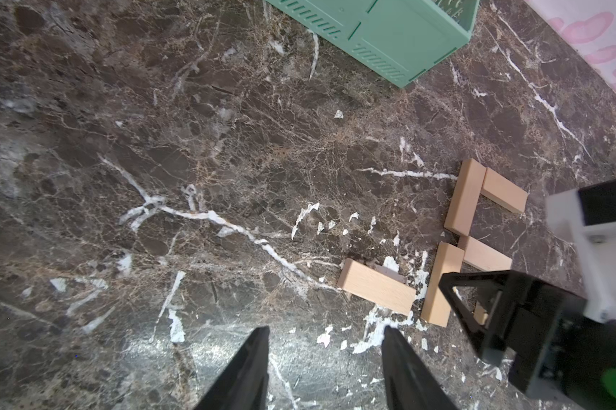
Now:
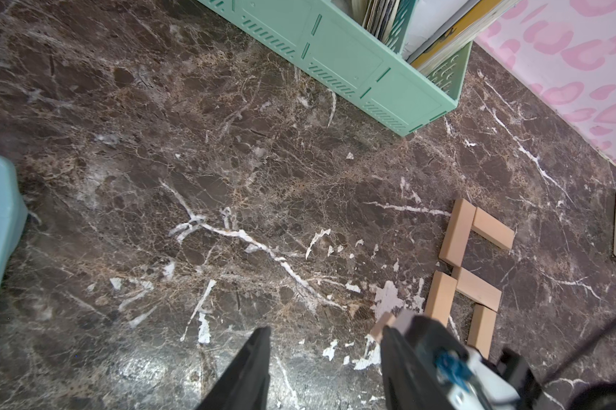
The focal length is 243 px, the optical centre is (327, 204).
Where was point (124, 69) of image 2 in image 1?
[28, 8]
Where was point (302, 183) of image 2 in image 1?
[282, 151]
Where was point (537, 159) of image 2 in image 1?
[554, 108]
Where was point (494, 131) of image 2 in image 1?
[507, 77]
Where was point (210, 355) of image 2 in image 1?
[186, 354]
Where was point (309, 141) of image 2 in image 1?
[288, 98]
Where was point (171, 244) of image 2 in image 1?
[124, 233]
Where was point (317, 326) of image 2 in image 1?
[310, 312]
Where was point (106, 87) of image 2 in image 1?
[6, 35]
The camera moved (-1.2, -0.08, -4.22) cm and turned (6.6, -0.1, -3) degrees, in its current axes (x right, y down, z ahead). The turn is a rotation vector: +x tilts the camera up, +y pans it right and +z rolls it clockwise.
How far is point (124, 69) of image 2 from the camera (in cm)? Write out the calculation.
Match in image 1: (28, 8)
Lens distortion: small, but non-square pixels can throw off triangulation
Depth by eye: about 22.4 cm
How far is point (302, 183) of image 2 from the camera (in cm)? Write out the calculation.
Match in image 1: (282, 151)
Lens distortion: small
With the camera's turn undone = (282, 151) rotated by (-6.6, 0.1, 3) degrees = (285, 178)
Shift in x = 285 - 302 = -17 px
Pixels from centre = 285 - 327 = -42 px
Depth = (focal length * move right - pixels from centre * move ahead) / shift = (243 * (-1.2) - (-42) * (-4.22)) / (-17) = (-291.6 - 177.24) / (-17) = -468.84 / (-17) = 27.6 cm
